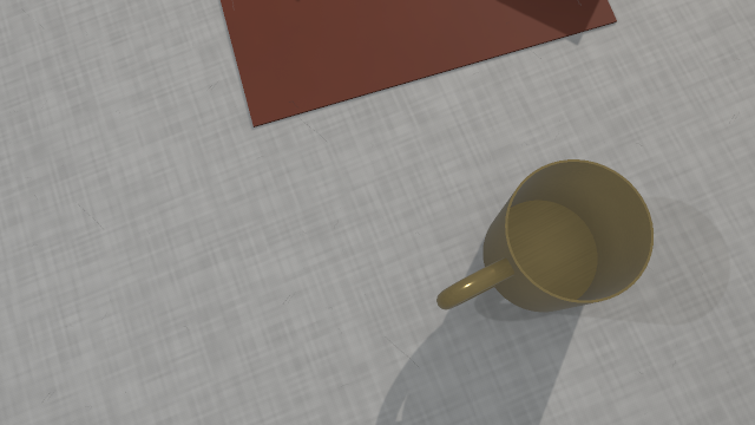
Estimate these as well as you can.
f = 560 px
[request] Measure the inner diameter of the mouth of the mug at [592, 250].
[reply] ~6.8 cm
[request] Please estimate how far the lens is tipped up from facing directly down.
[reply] ~14°
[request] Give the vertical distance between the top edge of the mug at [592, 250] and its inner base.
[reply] ~7.3 cm
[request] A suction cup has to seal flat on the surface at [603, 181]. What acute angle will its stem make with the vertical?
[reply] ~90°
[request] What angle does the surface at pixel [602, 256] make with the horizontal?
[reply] ~88°
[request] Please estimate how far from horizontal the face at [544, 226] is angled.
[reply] ~0°
